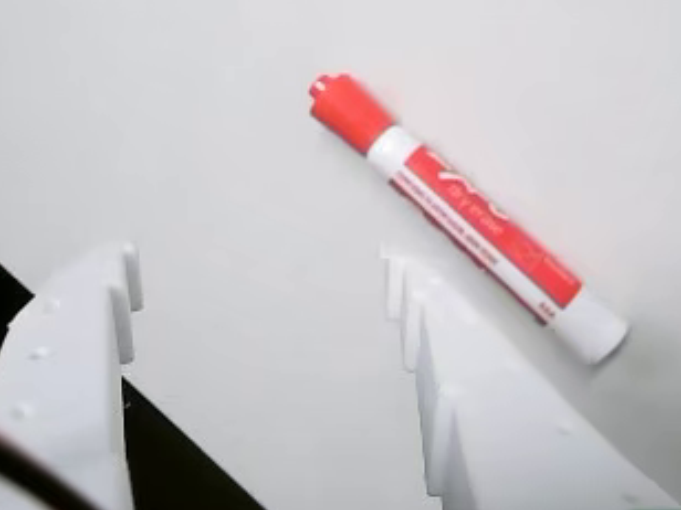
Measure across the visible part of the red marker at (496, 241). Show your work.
Actual span ≈ 12.1 cm
Opposite edges: (317, 80), (616, 349)
Apparent span = sqrt((616 - 317)^2 + (349 - 80)^2) = 402 px
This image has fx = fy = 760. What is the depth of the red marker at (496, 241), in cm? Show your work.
Depth = focal length * actual span / apparent span = 760 * 12.1 / 402 = 22.9 cm
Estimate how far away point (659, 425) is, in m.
0.23
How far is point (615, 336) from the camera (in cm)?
22.3
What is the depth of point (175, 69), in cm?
28.8
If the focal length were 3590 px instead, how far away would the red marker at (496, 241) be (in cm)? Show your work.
Depth = focal length * actual span / apparent span = 3590 * 12.1 / 402 = 108.1 cm
